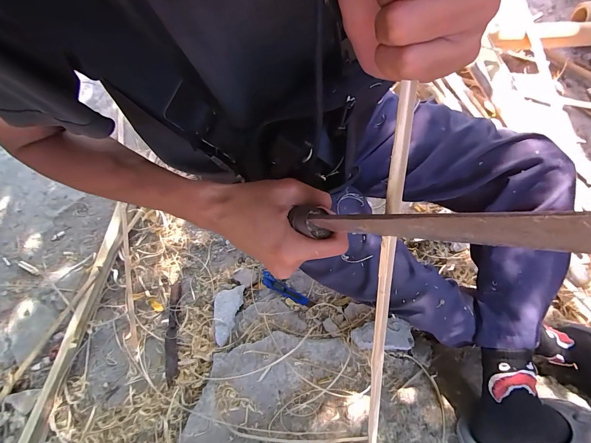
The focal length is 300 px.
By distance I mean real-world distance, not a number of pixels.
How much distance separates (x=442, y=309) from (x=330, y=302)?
32.8cm

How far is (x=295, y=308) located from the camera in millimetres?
764

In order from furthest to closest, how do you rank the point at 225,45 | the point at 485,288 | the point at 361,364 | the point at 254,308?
the point at 254,308 > the point at 361,364 > the point at 485,288 > the point at 225,45

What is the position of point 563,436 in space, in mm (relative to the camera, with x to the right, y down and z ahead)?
(491, 393, 503)

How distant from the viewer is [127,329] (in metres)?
0.811

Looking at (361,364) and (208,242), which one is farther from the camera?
(208,242)

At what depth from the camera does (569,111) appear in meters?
0.926

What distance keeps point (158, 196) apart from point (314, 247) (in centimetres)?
16.1

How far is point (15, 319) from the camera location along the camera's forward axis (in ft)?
2.860

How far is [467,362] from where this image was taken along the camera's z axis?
2.219 feet

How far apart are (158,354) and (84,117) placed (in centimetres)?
69.9

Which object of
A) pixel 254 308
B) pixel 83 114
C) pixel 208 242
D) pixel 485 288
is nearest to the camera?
pixel 83 114

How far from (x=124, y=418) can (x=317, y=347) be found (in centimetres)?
48.4

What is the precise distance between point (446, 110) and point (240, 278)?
612 millimetres

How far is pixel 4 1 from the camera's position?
17.4cm

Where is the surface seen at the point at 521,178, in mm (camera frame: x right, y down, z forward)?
(376, -71, 473)

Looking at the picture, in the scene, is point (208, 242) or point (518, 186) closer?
point (518, 186)

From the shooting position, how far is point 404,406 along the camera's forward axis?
627mm

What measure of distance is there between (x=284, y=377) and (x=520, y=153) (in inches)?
25.65

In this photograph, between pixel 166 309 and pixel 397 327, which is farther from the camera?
pixel 166 309

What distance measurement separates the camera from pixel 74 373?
78.2cm

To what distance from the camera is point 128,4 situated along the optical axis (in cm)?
20.8

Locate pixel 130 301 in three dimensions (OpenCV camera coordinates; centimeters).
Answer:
(-43.9, 21.7, 82.5)
